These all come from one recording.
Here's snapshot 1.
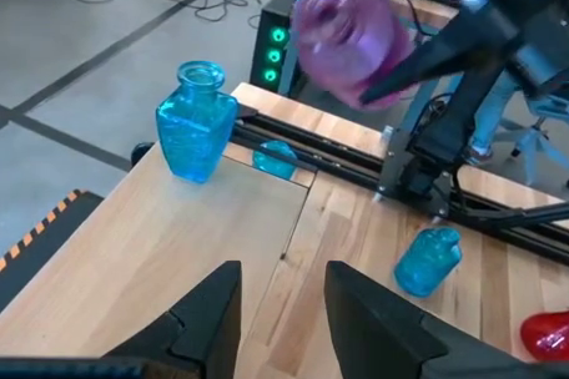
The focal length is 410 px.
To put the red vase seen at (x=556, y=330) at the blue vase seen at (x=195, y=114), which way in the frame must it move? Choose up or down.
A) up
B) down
A) up
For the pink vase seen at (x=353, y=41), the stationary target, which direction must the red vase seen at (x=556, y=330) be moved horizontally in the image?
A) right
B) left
B) left
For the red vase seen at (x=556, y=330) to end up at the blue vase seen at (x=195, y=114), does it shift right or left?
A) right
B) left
B) left
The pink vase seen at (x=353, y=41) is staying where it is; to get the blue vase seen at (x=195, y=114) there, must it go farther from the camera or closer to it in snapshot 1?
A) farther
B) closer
B) closer
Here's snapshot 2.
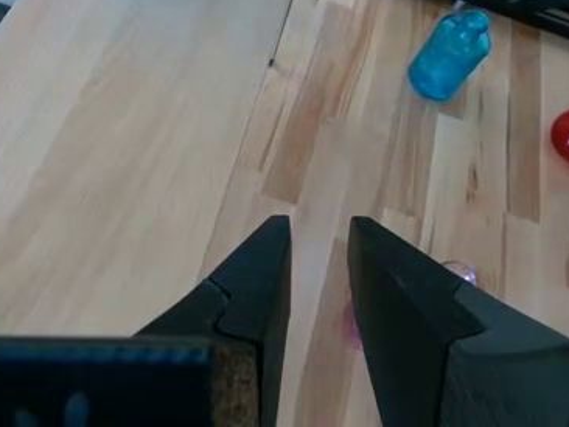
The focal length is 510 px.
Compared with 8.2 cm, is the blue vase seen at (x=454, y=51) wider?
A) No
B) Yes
A) No
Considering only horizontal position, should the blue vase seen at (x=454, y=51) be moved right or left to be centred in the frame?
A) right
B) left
B) left
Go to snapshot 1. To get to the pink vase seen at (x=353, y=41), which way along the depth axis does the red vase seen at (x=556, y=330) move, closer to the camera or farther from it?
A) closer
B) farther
A) closer
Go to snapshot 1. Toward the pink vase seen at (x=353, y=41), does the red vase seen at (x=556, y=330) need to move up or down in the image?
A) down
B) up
B) up
